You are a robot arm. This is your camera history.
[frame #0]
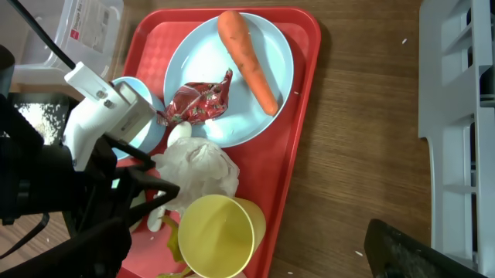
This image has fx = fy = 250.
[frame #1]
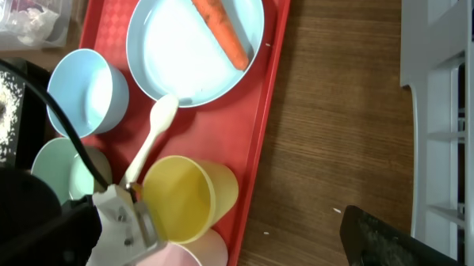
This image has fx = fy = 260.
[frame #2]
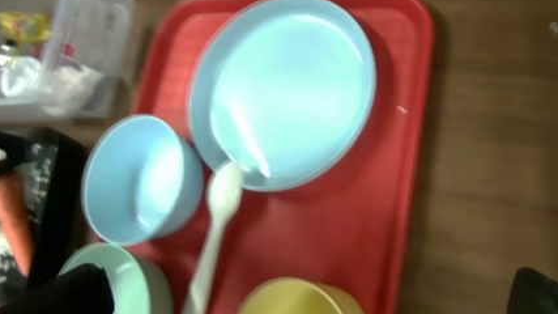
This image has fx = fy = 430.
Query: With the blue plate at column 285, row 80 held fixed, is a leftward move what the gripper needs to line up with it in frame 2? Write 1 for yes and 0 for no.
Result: 1
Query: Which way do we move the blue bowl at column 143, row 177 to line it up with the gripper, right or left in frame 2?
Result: right
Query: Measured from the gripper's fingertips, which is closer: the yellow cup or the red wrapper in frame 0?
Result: the yellow cup
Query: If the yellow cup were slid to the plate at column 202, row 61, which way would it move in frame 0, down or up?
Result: up
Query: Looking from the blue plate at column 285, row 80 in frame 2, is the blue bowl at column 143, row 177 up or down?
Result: down
